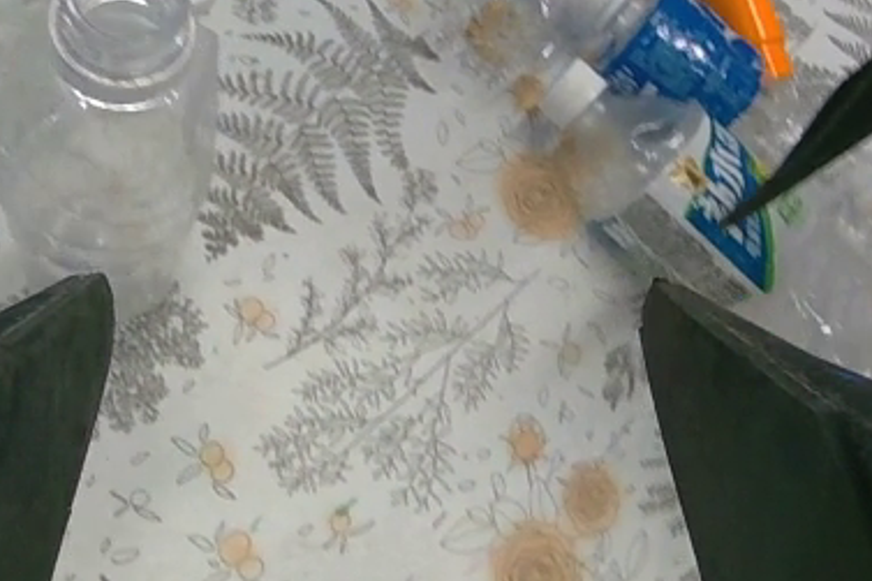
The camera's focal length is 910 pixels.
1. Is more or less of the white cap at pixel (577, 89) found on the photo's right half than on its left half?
more
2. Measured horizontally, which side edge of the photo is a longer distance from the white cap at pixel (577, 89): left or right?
left
